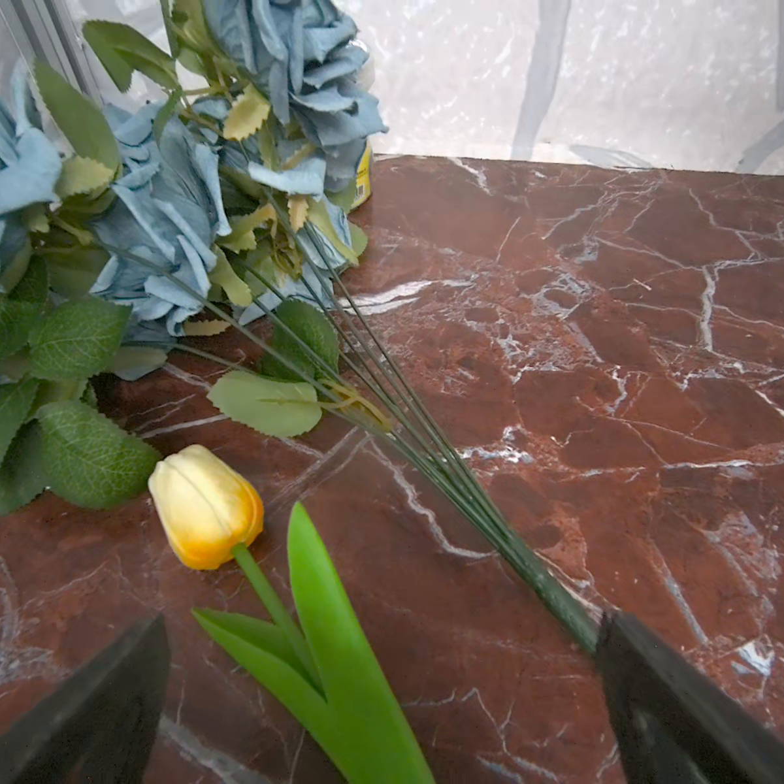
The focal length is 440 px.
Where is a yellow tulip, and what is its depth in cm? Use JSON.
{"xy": [204, 504], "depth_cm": 15.1}
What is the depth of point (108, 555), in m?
0.17
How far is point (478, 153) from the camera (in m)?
0.40
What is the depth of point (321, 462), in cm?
19.9
